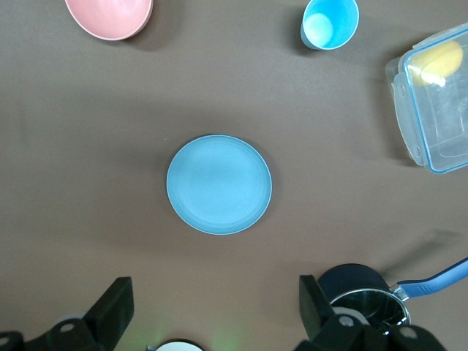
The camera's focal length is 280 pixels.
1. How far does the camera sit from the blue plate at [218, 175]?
54.6cm
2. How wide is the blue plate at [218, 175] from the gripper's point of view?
20.1cm
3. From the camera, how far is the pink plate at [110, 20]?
46.2cm
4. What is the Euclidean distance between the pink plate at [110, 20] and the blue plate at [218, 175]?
32.1cm
